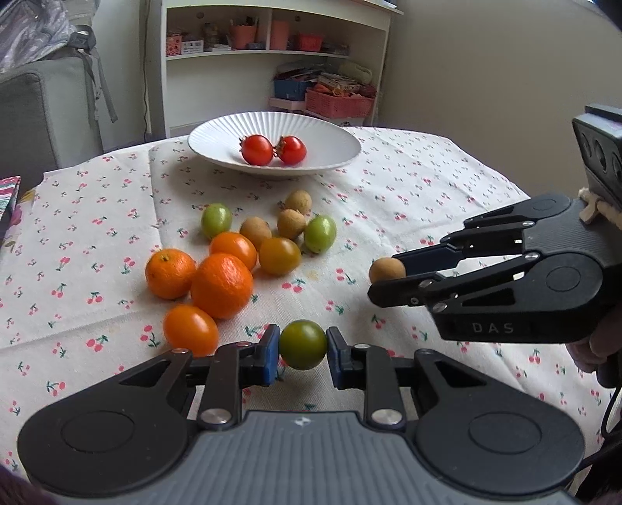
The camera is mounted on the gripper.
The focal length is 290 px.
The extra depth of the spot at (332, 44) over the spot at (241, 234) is 88.0 centimetres.
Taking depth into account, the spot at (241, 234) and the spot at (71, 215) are 21.9 centimetres apart.
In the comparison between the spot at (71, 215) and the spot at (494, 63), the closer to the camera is the spot at (71, 215).
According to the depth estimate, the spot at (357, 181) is 34.9 centimetres from the camera.
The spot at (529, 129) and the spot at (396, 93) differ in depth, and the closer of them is the spot at (529, 129).
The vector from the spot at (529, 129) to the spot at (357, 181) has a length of 94.7 centimetres.
